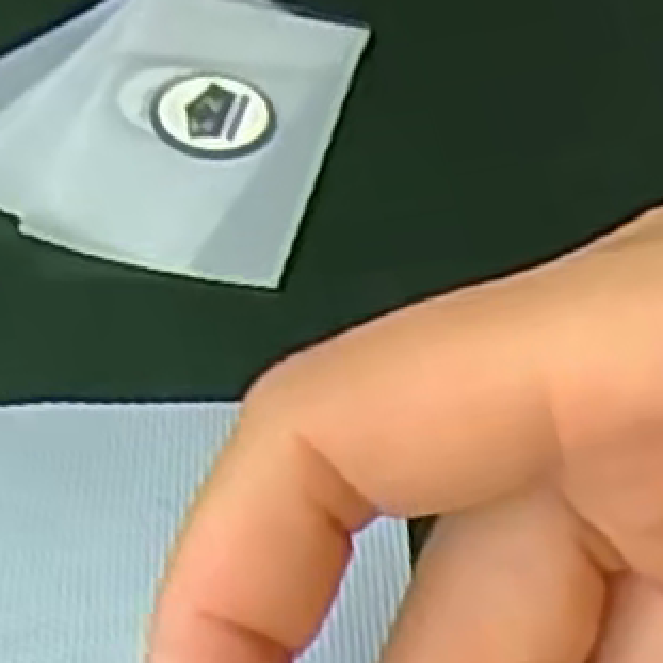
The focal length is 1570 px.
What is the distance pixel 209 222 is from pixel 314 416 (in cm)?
10.6

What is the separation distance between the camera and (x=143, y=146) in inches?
10.59

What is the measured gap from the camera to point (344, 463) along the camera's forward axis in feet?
0.500

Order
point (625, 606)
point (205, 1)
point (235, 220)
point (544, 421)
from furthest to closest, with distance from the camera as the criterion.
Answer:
point (205, 1) → point (235, 220) → point (625, 606) → point (544, 421)

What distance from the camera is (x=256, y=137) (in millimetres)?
272

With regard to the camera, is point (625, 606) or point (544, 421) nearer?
point (544, 421)

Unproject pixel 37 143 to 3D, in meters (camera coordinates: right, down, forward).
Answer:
(-0.048, -0.030, 0.267)

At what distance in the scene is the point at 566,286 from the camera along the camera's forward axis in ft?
0.499

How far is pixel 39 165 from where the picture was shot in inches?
10.39

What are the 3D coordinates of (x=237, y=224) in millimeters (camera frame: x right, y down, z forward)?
(-15, -17, 254)

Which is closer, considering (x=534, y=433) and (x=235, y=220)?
(x=534, y=433)

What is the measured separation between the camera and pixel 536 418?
149 millimetres

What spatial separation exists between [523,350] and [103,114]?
14.0 cm

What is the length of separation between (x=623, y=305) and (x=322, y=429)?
0.031 m

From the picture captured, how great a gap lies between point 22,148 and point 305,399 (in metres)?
0.126

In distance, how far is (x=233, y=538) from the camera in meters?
0.154

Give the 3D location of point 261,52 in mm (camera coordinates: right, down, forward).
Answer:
(-12, -49, 291)

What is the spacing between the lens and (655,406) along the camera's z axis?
0.145m

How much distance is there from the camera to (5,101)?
27.6 centimetres

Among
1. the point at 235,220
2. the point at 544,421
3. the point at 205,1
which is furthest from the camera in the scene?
the point at 205,1

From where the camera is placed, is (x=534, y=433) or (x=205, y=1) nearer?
(x=534, y=433)
